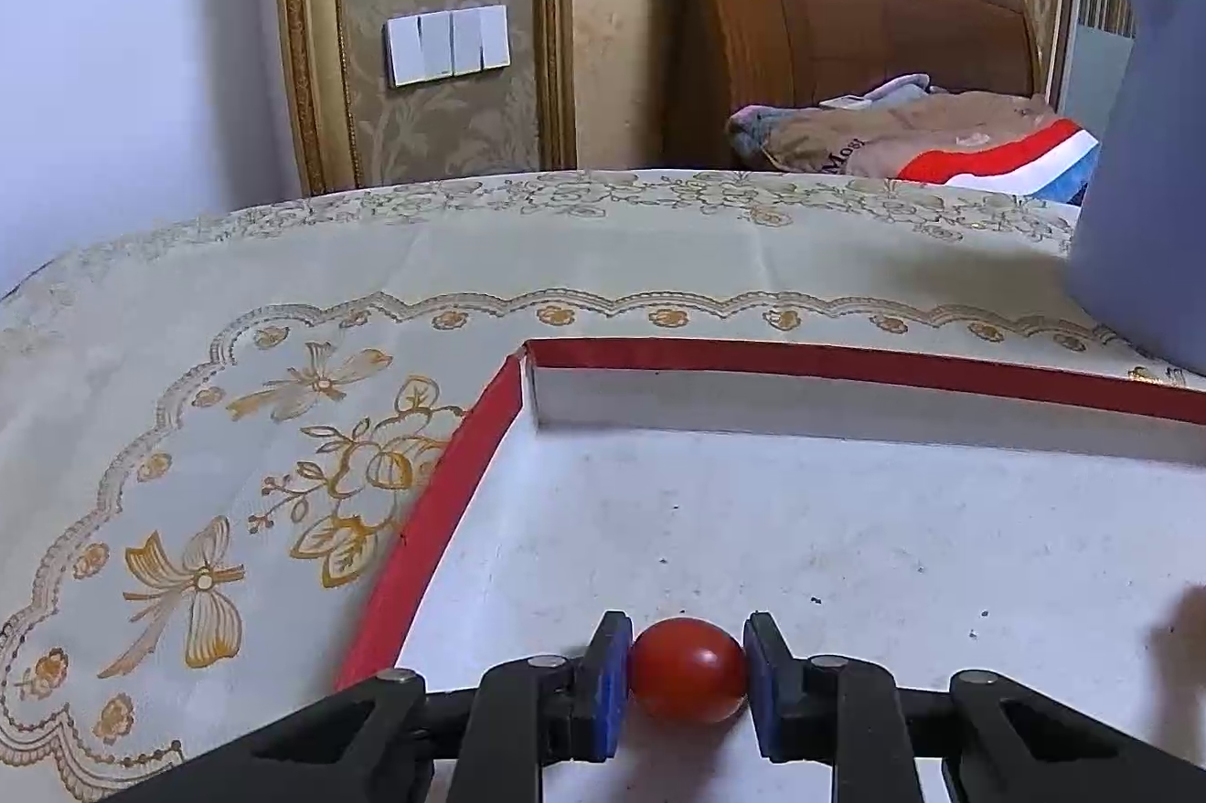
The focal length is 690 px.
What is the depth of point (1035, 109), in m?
1.528
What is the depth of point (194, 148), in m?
0.605
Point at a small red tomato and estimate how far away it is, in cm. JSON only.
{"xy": [685, 667], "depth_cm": 13.7}
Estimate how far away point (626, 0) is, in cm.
90.7
